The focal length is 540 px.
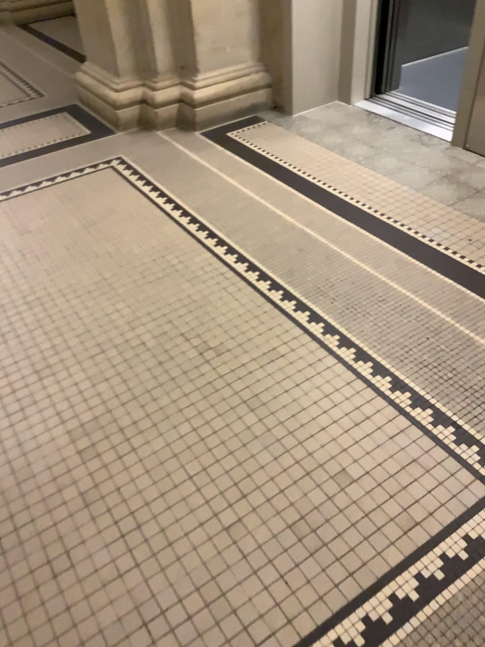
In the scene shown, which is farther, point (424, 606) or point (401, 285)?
point (401, 285)

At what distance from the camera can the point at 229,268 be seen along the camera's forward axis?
219cm

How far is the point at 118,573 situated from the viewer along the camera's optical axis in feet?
4.20

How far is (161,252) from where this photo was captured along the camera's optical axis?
232 cm

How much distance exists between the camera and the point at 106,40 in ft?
10.6

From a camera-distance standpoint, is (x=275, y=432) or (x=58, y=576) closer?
(x=58, y=576)

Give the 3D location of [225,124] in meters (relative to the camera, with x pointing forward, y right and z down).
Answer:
(3.38, -0.10, -1.20)

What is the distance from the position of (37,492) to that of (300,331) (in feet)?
3.17

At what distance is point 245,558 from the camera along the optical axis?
1.28 metres

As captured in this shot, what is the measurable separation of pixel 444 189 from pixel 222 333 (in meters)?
1.41

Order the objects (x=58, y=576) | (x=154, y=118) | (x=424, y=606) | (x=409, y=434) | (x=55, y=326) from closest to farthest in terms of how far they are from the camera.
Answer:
(x=424, y=606), (x=58, y=576), (x=409, y=434), (x=55, y=326), (x=154, y=118)

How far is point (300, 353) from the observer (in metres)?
1.80

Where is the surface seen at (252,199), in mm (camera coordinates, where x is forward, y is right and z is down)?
(2623, 54, -566)

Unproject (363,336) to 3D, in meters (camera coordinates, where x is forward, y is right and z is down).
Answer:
(1.85, 0.42, 0.07)

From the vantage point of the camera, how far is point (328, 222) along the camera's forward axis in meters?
2.42

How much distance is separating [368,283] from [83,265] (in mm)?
1178

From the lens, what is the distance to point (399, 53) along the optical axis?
403cm

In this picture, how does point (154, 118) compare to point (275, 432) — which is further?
point (154, 118)

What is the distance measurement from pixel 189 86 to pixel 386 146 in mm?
1236

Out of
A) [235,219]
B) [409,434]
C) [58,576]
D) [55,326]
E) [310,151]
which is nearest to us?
[58,576]

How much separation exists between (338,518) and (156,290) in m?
1.13

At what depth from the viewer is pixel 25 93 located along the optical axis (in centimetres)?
408

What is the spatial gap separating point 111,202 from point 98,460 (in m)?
1.55
